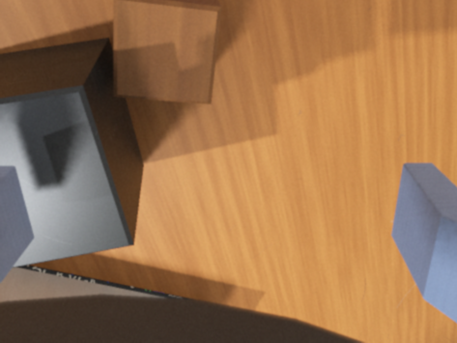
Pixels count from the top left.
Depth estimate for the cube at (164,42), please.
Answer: Approx. 13.4 centimeters
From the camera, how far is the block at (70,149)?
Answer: Approx. 12.1 centimeters
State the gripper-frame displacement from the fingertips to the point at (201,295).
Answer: Left: 1.5 centimeters; down: 10.7 centimeters; forward: 8.0 centimeters
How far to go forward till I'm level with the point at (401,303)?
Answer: Approx. 9.8 centimeters
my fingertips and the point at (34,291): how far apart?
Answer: Approx. 13.0 centimeters
